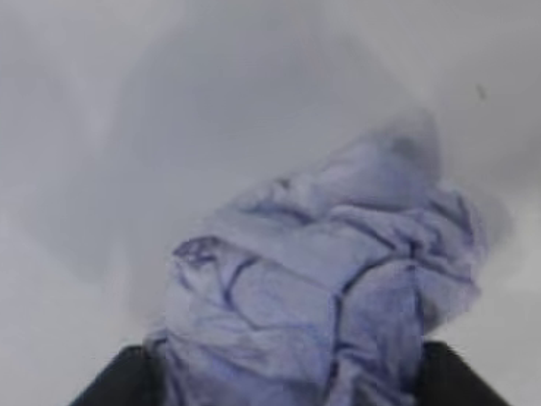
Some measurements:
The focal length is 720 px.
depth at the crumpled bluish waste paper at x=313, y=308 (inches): 4
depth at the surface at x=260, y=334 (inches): 4
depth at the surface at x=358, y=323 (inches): 4
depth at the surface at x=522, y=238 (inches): 6
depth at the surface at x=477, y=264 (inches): 6
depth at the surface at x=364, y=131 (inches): 5
